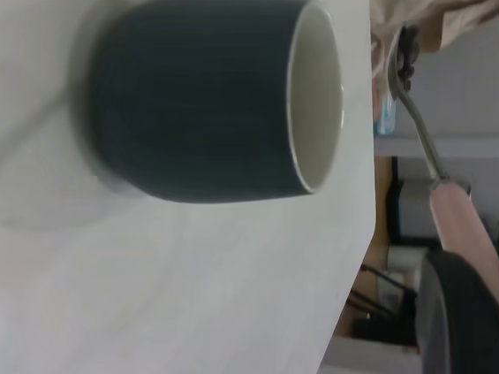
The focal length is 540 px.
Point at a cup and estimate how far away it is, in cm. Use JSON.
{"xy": [205, 95], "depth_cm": 19.4}
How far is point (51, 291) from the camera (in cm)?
21.9
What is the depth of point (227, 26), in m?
0.199
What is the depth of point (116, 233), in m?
0.252
